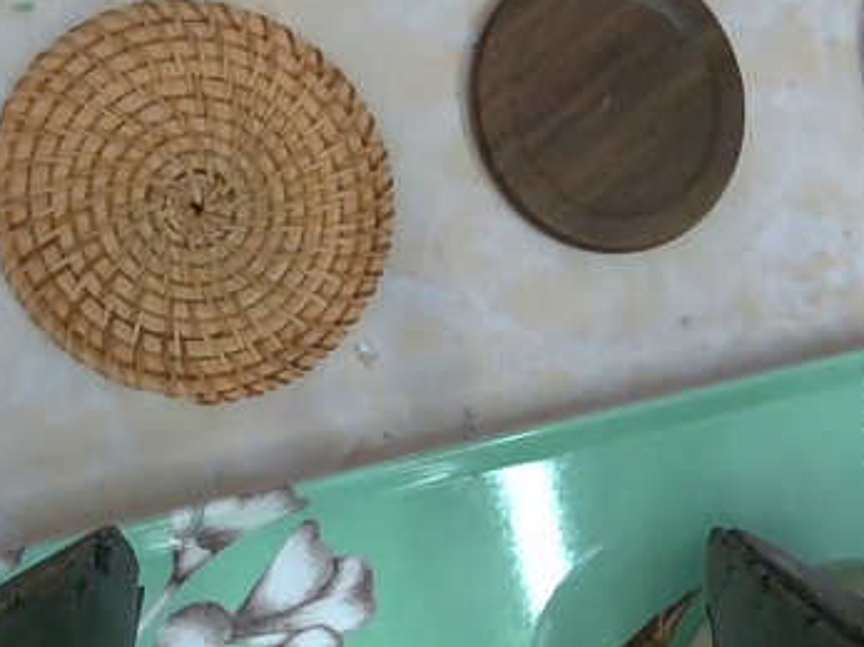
Input: Are the jaws nearer the rattan coaster at (190, 180) or the brown coaster at (606, 88)?
Output: rattan coaster
